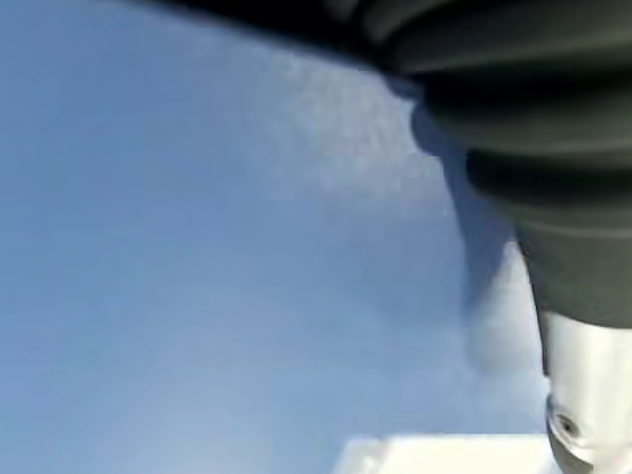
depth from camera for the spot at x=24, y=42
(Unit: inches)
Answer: 3.1 in.
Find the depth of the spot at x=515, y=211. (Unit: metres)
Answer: 0.066 m.
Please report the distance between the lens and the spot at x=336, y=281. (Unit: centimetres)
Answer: 10.9 cm.
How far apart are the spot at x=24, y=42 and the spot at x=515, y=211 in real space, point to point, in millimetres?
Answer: 88 mm.
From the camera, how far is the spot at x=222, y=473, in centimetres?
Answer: 11.5 cm.
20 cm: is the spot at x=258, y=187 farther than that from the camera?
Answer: No.
